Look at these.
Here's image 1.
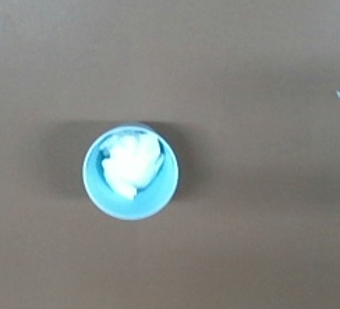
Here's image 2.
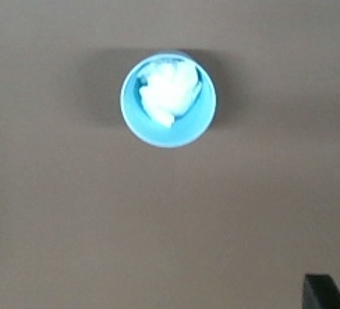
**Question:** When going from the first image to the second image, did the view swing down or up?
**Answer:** down

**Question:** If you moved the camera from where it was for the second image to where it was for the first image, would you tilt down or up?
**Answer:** up

